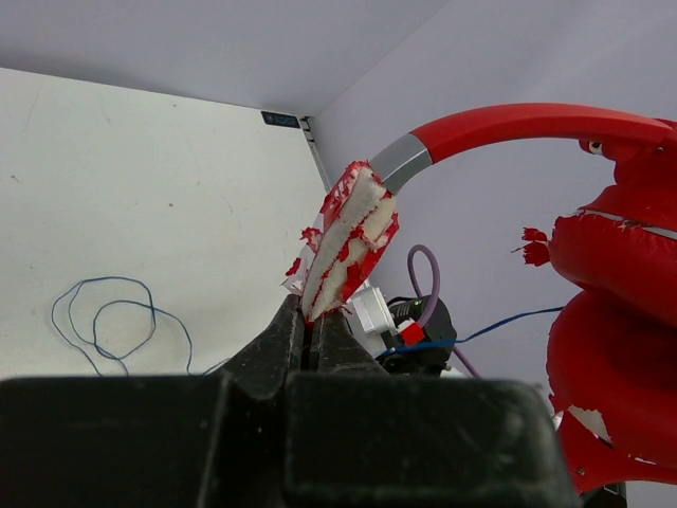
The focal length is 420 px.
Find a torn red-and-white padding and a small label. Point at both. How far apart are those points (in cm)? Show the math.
Torn red-and-white padding: at (351, 233), depth ≈ 11.2 cm
Small label: at (273, 119), depth ≈ 92.6 cm
Difference in the image plane ≈ 33.2 cm
Depth difference = 92.6 - 11.2 = 81.4 cm
Distance = √(difference in the image plane² + depth difference²) = √(33.2² + 81.4²) = 87.9 cm
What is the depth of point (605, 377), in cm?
15.4
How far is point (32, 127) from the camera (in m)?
0.567
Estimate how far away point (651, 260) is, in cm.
12.1
